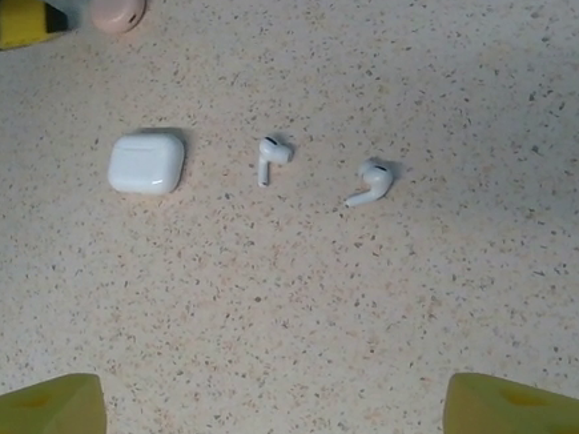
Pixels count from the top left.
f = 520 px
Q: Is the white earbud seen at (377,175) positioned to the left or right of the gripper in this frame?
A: right
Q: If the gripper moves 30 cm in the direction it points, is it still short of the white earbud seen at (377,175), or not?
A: no
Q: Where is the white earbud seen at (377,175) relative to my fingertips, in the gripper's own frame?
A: right by 6.2 cm, down by 4.5 cm and forward by 21.1 cm
